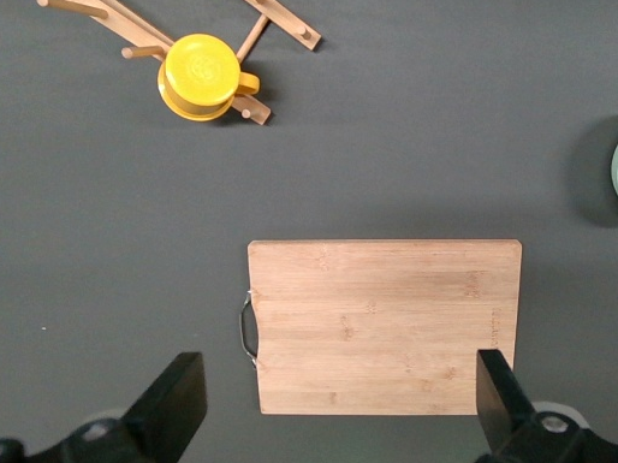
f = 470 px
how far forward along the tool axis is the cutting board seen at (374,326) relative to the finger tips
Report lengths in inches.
16.3 inches
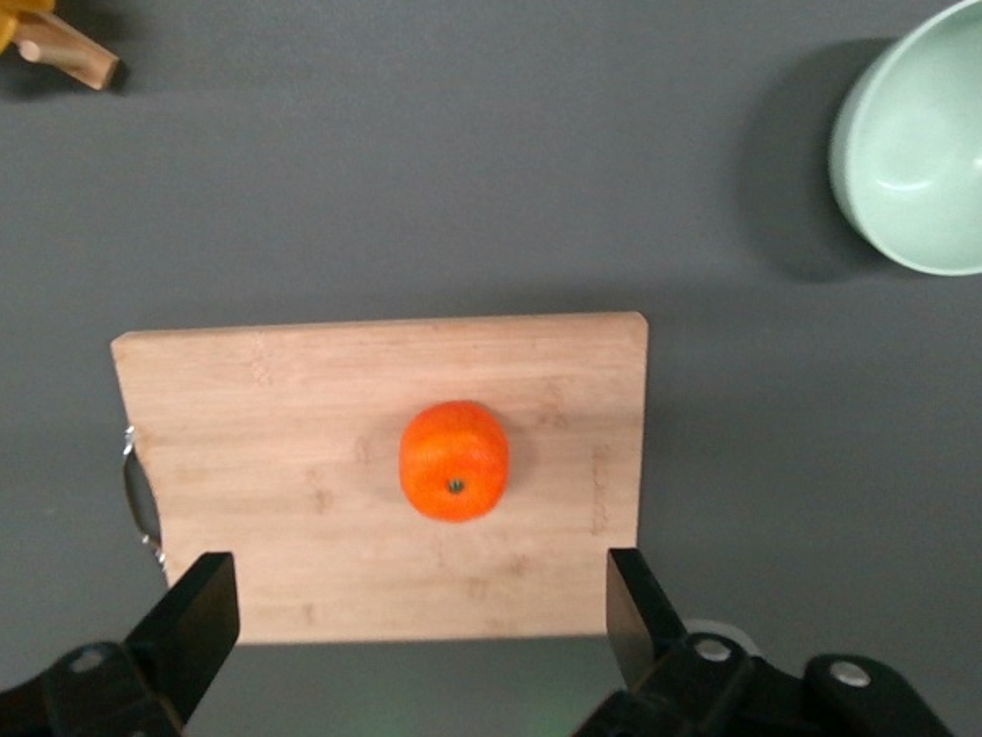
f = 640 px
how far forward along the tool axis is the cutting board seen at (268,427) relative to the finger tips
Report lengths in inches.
9.6 inches
